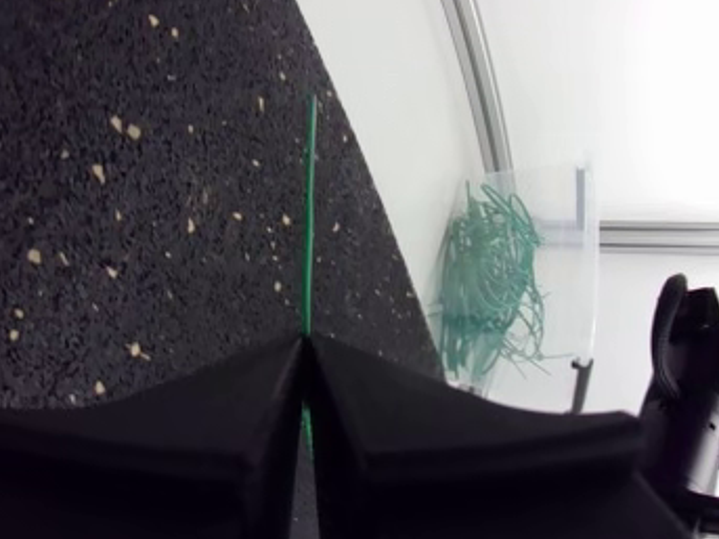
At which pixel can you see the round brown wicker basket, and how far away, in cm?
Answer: No round brown wicker basket in view, so I can't say.
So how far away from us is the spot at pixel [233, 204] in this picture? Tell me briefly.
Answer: The camera is separated from the spot at pixel [233, 204] by 21.7 centimetres.
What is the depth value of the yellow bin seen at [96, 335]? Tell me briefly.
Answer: I can't answer that: there isn't a yellow bin in the photo.
